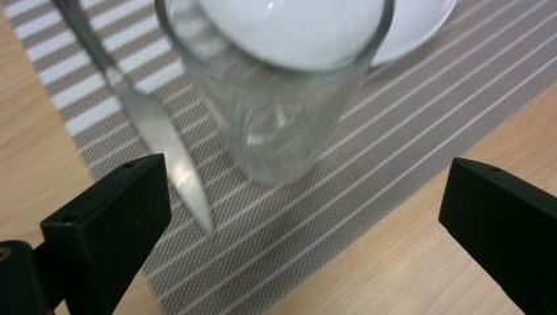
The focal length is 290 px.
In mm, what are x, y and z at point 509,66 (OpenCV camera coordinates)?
(158, -63, 194)

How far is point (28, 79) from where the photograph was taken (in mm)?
190

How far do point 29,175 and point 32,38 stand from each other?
0.335 feet

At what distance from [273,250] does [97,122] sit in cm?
13.6

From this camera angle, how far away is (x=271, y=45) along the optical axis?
0.186 meters

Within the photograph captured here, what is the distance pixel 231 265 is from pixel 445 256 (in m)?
0.118

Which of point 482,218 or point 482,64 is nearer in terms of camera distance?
point 482,218

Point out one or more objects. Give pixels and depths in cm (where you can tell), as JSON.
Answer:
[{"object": "placemat", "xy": [393, 118], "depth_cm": 18.2}, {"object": "glass", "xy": [275, 99]}, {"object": "knife", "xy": [151, 124], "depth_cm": 17.8}]

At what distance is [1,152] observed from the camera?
17.5 centimetres

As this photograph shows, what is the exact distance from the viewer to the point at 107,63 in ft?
0.627

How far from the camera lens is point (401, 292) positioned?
0.152 metres

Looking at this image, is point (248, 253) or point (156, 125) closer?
point (248, 253)

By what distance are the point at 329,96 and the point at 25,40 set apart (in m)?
0.215

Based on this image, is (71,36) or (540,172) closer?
(540,172)

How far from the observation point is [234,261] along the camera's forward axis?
0.512ft

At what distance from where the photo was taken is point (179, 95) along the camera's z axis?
18.6cm

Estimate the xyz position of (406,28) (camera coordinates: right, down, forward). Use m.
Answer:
(0.085, -0.086, 0.188)

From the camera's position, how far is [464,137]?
0.584 feet
